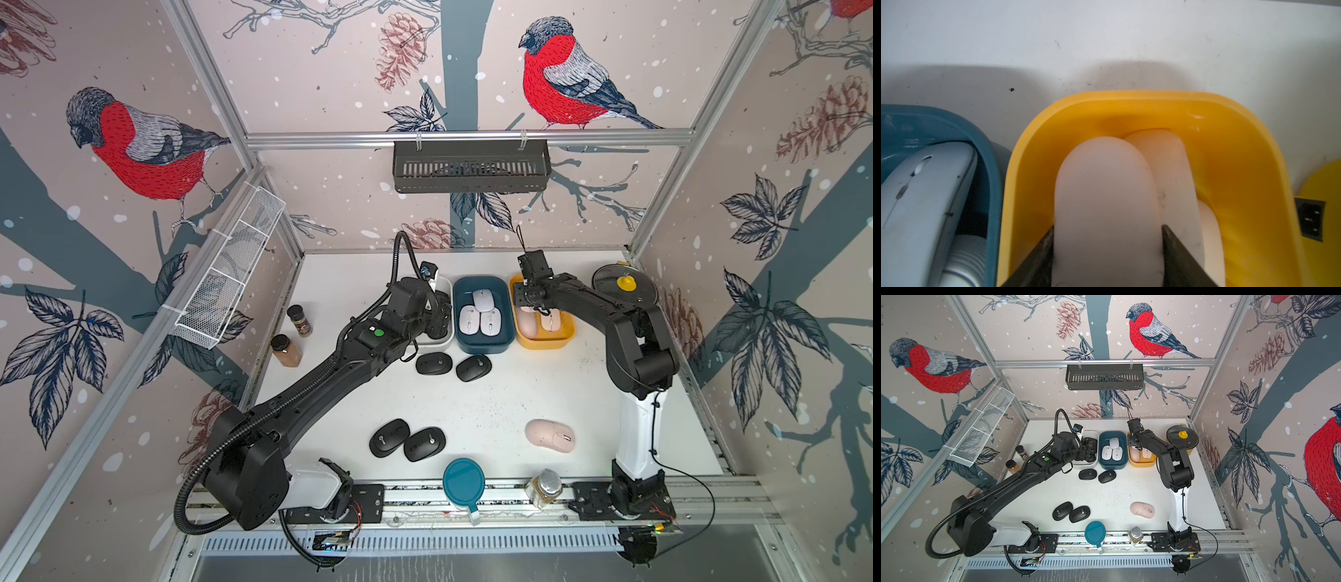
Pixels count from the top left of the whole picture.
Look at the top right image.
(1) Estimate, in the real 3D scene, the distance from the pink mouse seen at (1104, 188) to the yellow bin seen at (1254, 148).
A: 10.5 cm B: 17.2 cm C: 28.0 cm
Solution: A
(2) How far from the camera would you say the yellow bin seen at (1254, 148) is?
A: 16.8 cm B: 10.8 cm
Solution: B
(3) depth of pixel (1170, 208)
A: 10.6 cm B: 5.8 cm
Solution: A
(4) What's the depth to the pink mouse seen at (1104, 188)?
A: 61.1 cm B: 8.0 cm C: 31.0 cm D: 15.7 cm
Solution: B
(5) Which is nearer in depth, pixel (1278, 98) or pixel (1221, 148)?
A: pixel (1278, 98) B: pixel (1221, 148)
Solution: B
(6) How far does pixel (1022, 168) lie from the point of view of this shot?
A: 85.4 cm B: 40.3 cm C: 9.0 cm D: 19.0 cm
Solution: C
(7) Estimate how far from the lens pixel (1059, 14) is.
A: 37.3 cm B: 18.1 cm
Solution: B
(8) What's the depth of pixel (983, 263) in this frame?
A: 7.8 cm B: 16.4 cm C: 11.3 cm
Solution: C
